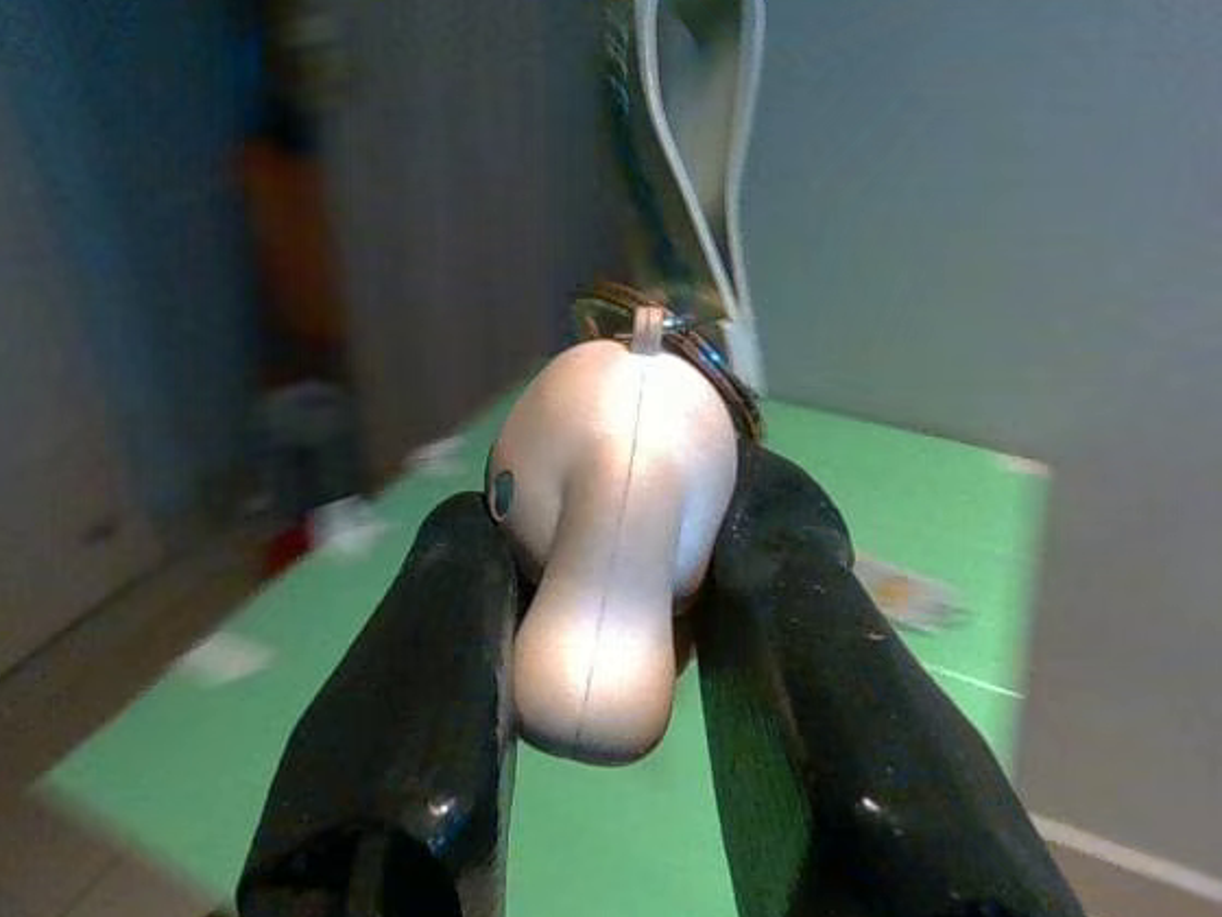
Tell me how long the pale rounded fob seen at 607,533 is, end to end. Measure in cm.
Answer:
The estimated length of the pale rounded fob seen at 607,533 is 3.6 centimeters.
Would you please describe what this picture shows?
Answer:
Two black gripper fingers hold a pale, rounded object with a narrower protruding end above a green surface, with a blurry room behind.
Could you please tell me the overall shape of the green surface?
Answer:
Flat with straight edges
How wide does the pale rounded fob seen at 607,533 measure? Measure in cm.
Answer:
A grasp on the pale rounded fob seen at 607,533 requires a jaw opening of about 1.8 centimeters.
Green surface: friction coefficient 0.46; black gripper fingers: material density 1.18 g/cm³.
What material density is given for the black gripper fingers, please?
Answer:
1.18 g/cm³
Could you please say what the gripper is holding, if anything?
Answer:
A pale, rounded object with a seam
